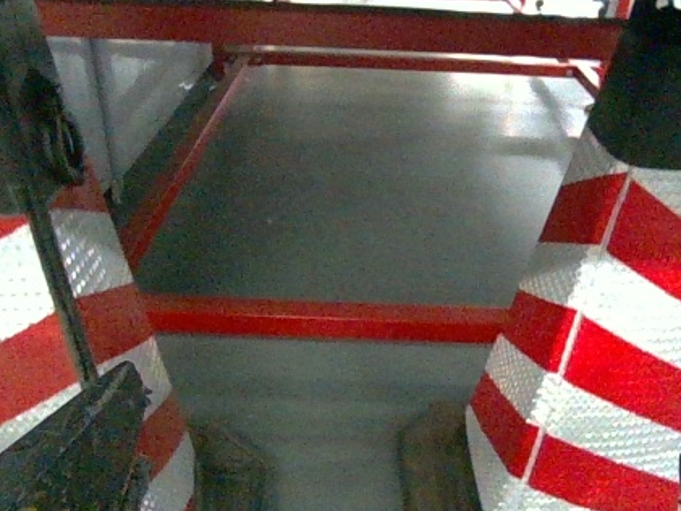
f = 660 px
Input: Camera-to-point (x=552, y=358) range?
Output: about 58.5 centimetres
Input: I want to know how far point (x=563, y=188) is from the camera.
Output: about 60.3 centimetres
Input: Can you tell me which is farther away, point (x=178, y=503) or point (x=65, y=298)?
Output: point (x=178, y=503)
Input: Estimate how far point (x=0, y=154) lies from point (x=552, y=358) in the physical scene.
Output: about 46.5 centimetres
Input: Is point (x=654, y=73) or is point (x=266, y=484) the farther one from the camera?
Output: point (x=266, y=484)
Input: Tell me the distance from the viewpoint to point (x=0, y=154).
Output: about 42.0 centimetres
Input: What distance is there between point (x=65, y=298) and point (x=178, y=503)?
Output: about 29.0 centimetres
